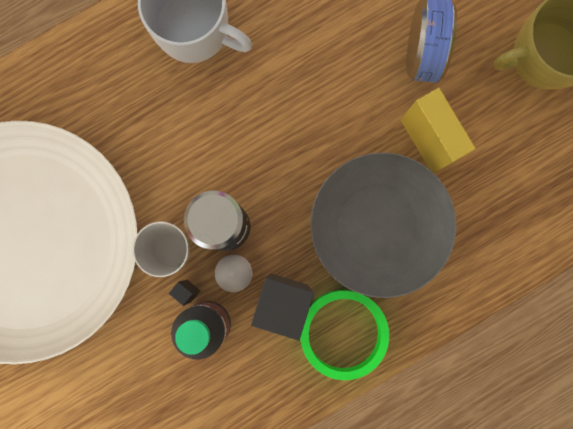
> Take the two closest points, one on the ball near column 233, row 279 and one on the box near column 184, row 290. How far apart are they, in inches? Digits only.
0.9
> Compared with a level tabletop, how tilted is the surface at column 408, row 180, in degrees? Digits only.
45
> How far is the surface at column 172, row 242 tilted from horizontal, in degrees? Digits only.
0
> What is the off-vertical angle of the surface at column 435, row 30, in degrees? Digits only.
83
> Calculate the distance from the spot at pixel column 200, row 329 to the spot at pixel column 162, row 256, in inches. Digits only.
5.6
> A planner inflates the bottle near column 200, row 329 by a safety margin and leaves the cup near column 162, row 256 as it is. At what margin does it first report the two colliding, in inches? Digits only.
1.5
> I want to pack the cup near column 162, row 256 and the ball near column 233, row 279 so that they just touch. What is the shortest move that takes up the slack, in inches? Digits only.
1.2
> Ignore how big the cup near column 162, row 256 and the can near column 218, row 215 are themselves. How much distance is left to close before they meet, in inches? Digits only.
0.4
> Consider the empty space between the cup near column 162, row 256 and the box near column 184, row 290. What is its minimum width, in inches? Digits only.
0.4
